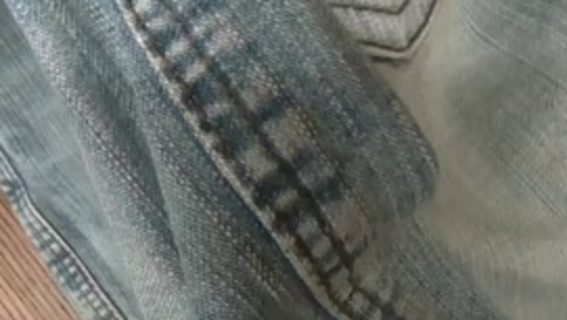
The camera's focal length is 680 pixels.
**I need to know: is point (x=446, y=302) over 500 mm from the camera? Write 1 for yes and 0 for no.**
0

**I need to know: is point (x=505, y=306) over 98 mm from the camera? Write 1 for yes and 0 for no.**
1

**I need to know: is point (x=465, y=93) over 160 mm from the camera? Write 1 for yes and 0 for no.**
1

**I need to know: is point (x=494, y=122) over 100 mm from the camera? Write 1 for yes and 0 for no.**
1

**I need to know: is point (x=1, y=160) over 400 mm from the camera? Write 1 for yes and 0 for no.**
0

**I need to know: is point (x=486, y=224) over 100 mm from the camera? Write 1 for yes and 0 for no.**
1

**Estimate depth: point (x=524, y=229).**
Close to 217 mm.

